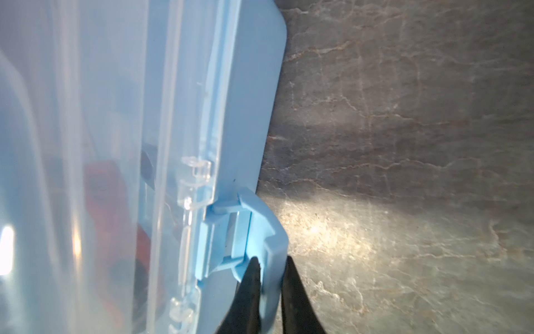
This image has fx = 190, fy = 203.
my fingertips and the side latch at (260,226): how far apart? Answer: Looks like 2.3 cm.
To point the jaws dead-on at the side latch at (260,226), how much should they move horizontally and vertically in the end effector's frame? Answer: Move the gripper 0.4 cm left and 2.2 cm up.
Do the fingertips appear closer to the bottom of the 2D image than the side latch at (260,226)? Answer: Yes.
